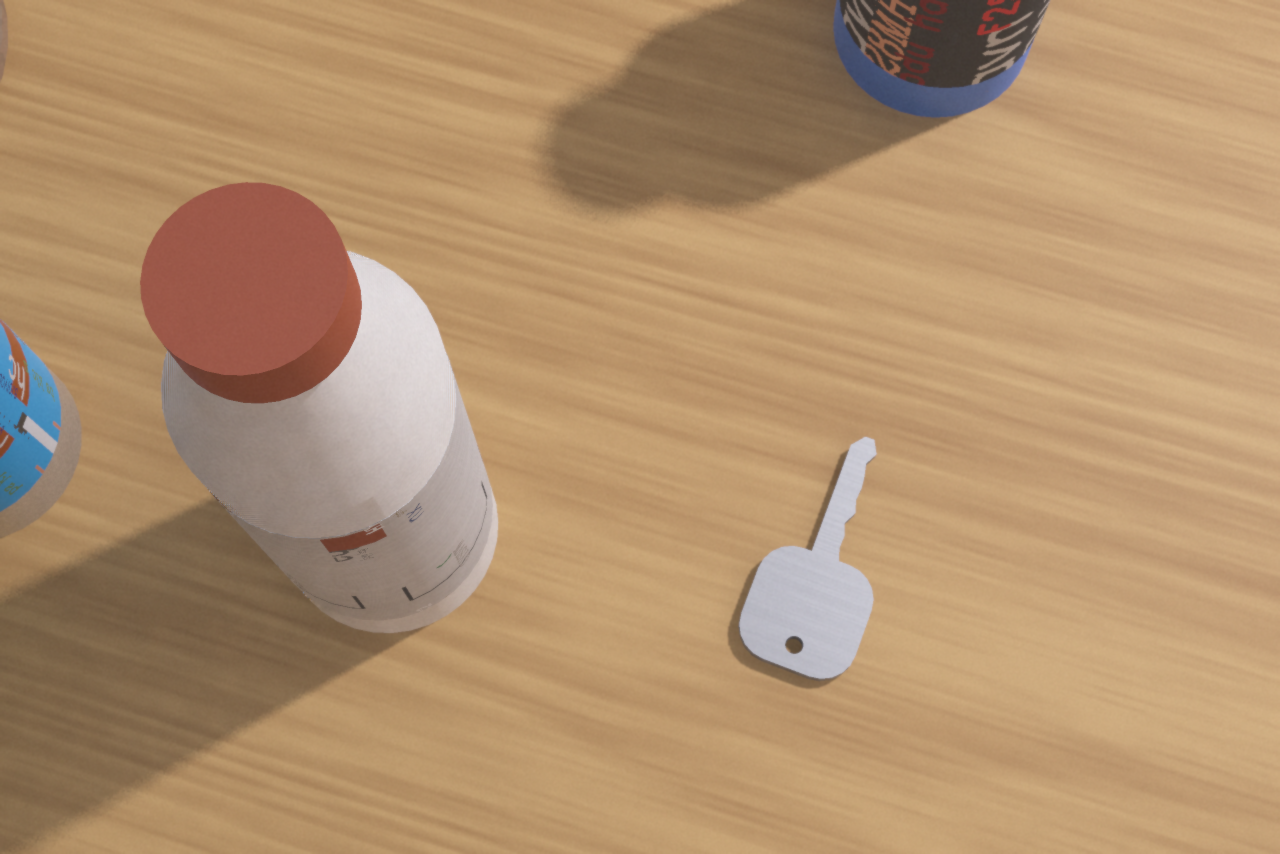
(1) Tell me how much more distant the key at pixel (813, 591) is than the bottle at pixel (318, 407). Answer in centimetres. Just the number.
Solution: 11.8
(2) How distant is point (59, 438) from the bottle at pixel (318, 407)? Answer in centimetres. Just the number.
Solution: 14.2
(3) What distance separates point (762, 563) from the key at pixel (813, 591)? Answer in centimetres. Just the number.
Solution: 1.3
